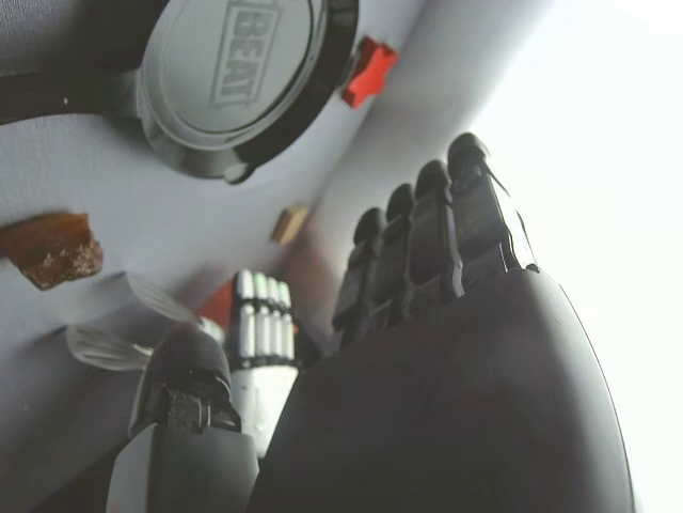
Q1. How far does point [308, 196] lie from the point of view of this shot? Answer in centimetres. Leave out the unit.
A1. 47.1

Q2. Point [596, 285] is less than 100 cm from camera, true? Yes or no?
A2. Yes

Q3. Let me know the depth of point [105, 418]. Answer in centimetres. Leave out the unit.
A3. 49.2

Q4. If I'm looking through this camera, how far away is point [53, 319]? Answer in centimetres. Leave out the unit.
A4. 26.4

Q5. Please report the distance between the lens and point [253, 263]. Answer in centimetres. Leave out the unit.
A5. 49.3

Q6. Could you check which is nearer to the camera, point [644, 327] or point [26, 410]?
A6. point [26, 410]

